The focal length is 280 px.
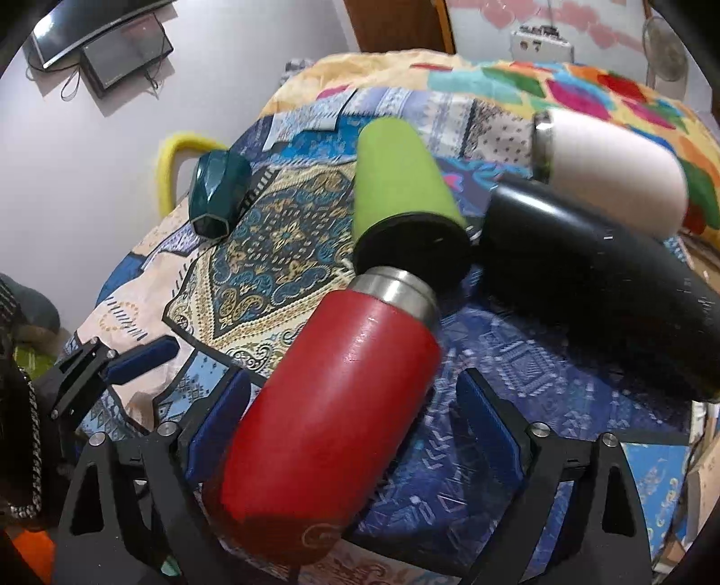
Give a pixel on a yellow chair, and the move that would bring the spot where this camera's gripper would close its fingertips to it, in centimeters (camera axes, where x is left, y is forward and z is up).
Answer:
(168, 157), offset (81.7, 79.3, 66.4)

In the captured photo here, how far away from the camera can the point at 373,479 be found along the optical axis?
3.42 inches

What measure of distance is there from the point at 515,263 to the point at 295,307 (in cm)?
13.9

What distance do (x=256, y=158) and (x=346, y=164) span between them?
422 mm

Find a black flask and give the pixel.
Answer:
[598, 288]

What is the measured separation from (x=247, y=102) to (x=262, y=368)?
1.672 meters

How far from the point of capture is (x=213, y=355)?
0.588 feet

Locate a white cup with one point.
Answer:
[616,176]

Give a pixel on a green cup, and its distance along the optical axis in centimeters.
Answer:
[396,180], 13.8 centimeters

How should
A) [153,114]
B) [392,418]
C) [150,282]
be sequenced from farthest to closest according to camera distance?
[153,114]
[150,282]
[392,418]

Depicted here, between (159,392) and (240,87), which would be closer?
(159,392)

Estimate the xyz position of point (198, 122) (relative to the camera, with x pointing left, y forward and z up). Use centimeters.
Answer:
(75.8, 101.6, 87.3)

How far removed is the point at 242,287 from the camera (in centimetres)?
21.4

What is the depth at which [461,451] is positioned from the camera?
0.109 meters

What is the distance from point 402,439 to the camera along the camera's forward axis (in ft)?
0.323

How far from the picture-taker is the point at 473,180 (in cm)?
21.9

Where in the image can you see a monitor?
(83, 25)

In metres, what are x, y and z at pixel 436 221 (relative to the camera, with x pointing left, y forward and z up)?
(-0.037, 0.115, 0.034)

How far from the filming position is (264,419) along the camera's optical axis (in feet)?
0.283

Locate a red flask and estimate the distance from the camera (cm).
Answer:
(328, 414), 8.4 cm

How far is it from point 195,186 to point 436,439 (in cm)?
30.9

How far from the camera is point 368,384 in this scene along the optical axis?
0.292 ft

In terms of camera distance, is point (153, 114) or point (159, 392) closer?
point (159, 392)
